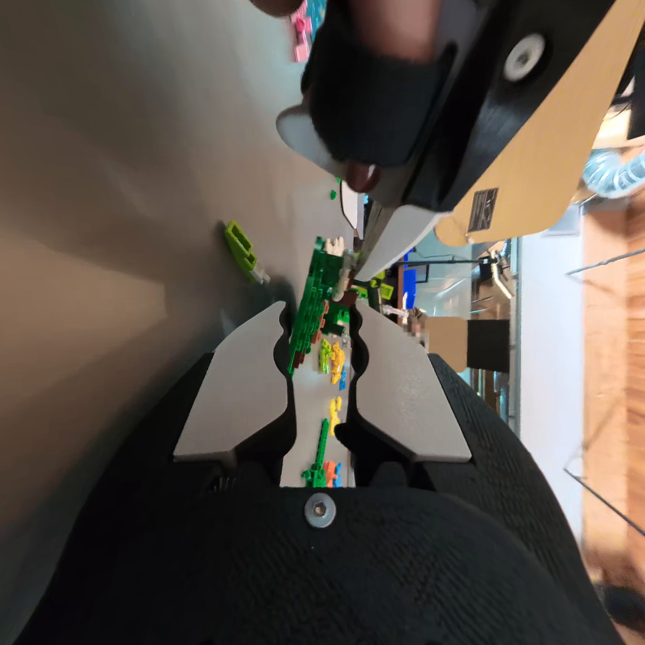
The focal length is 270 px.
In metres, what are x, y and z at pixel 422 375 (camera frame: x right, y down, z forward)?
(0.032, 0.017, 0.085)

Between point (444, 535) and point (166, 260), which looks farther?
point (166, 260)

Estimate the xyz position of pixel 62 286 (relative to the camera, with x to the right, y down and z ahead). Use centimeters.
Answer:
(-6.0, -0.8, 6.3)

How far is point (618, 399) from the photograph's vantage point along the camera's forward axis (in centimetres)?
316.6

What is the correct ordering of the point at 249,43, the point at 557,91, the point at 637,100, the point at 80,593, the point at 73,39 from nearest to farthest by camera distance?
the point at 80,593
the point at 73,39
the point at 249,43
the point at 557,91
the point at 637,100

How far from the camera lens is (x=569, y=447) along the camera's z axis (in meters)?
3.309

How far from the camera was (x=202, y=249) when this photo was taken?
10.9 centimetres

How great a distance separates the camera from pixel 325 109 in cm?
6.5

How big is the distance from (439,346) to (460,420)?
1.743 m

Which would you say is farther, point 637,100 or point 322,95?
point 637,100

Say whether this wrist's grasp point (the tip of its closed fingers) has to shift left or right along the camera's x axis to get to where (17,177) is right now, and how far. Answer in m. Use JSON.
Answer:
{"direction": "left", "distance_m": 0.061}

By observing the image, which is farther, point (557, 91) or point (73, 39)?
point (557, 91)

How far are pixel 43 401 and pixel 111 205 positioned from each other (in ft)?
0.168

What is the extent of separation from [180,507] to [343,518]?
0.032m

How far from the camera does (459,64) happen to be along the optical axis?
0.059 metres

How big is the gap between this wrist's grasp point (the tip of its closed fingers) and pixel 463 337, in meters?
1.691

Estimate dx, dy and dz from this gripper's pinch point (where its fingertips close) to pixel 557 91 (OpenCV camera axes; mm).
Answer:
(327, -313, 232)

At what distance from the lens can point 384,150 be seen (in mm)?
70

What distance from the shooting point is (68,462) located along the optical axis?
0.213 ft

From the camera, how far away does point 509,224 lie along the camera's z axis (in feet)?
1.601

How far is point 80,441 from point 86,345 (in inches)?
0.93

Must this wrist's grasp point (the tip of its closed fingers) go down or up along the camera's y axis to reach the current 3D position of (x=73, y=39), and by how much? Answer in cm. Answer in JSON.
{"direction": "up", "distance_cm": 5.9}

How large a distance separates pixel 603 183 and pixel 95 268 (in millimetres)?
3743

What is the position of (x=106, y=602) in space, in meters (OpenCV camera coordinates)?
(-0.032, 0.041, 0.040)

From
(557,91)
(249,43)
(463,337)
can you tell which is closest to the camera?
(249,43)

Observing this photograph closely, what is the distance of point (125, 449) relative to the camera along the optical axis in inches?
2.52

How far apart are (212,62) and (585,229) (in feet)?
15.366
